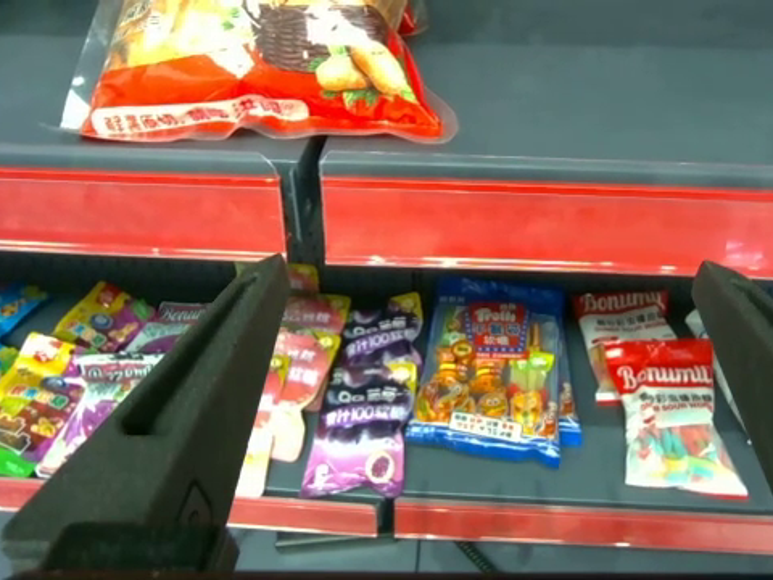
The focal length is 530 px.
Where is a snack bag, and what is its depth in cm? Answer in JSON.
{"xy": [263, 65], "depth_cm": 24.3}
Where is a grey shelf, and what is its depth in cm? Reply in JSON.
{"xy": [617, 97], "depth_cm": 28.5}
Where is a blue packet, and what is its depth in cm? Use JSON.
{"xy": [495, 371], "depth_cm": 49.3}
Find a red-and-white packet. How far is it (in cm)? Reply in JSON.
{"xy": [667, 410], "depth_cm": 46.9}
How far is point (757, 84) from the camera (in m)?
0.296
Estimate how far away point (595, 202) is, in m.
0.238
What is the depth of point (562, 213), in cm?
24.0
